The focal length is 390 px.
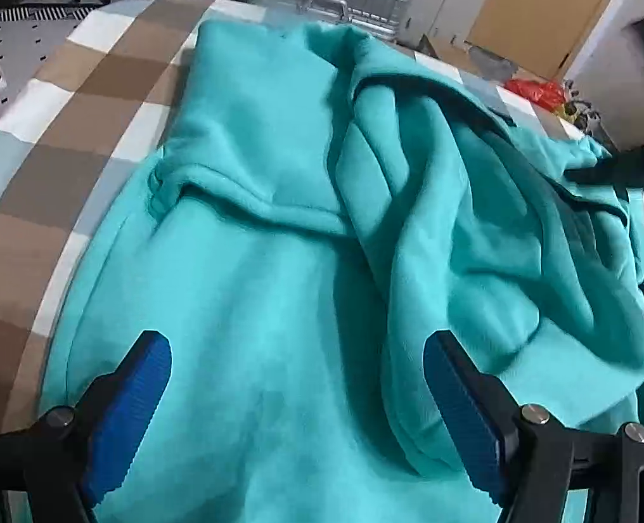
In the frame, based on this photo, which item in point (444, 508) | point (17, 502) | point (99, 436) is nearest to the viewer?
point (99, 436)

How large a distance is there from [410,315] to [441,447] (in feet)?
0.18

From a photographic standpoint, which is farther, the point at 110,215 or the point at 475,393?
the point at 110,215

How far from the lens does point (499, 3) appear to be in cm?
137.2

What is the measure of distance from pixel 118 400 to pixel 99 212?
13.2cm

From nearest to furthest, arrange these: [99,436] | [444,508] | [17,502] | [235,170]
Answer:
[99,436] < [17,502] < [444,508] < [235,170]

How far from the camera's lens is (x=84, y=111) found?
203mm

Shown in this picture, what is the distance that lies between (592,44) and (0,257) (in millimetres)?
2286

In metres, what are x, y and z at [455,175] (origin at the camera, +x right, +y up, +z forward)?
(0.068, 0.043, 0.188)

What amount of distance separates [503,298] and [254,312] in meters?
0.11

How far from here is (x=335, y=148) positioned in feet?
0.69

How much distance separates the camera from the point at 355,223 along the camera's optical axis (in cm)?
18.8

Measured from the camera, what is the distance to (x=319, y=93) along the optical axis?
233 mm

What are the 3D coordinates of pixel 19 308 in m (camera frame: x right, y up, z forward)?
(-0.132, -0.023, 0.134)

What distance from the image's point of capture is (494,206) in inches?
7.71

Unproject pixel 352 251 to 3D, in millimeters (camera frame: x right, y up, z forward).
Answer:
(15, 5, 194)

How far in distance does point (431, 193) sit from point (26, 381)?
7.77 inches

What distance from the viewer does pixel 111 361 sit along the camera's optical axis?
127 millimetres

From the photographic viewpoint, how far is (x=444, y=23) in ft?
3.46

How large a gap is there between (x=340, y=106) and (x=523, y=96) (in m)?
1.47

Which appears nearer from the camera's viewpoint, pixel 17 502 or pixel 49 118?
pixel 17 502

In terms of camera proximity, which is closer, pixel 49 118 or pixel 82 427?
pixel 82 427

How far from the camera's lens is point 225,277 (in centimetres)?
16.2
